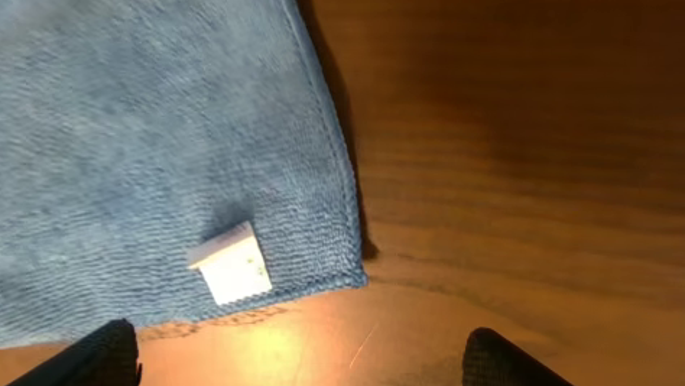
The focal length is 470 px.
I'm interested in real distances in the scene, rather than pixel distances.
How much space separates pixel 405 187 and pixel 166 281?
8.7cm

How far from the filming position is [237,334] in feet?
0.525

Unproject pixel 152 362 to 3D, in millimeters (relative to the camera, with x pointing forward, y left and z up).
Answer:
(167, 70, -63)

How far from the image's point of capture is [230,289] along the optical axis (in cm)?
15.5

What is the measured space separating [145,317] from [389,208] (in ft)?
0.313

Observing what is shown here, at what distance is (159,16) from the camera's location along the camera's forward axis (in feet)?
0.453

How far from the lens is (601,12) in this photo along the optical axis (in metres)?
0.125

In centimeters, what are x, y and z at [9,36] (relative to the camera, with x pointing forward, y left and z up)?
(14.5, 11.1, 5.2)

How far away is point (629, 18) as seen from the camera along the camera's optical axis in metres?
0.125

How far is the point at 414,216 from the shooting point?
143 millimetres

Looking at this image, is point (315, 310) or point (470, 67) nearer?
point (470, 67)

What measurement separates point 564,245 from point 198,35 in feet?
0.405

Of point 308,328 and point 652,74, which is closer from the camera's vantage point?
point 652,74

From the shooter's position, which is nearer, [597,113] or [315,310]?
[597,113]

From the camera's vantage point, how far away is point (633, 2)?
12.4 cm

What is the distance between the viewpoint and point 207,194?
14.9 cm

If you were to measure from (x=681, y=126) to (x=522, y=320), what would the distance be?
6.7 cm

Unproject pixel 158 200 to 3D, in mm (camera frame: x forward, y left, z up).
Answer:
(152, 62, -2)

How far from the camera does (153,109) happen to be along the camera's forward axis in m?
0.145

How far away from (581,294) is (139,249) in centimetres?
14.1
